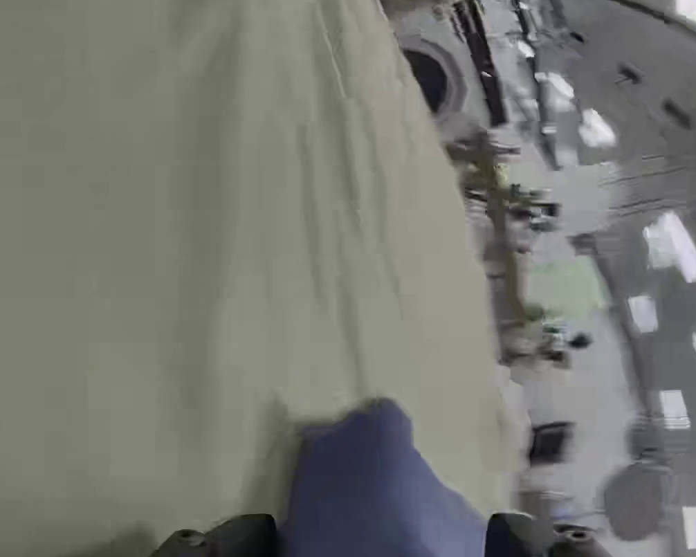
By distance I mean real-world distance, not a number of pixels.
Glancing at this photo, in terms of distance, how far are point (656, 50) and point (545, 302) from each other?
20.298ft

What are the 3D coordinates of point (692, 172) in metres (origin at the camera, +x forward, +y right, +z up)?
(5.306, 6.227, 2.288)

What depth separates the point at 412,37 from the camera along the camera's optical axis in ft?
4.29

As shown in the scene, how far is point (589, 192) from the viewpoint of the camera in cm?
620.4

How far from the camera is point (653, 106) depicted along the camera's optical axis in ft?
21.61

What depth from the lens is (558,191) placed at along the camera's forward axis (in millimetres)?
6370

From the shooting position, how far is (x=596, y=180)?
241.48 inches

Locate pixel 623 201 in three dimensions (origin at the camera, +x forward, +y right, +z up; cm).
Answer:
(612.3, 504.6, 164.9)

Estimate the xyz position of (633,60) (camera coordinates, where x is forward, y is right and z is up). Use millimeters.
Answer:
(6492, 6109, 5216)

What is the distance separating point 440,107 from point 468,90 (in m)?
0.14

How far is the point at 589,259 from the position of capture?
17.961 ft

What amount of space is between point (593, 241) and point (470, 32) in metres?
7.14

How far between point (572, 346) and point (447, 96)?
3673mm

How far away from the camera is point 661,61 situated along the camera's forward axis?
557.8 centimetres

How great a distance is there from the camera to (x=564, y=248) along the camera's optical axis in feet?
23.13

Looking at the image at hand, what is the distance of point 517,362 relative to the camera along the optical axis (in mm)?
4215
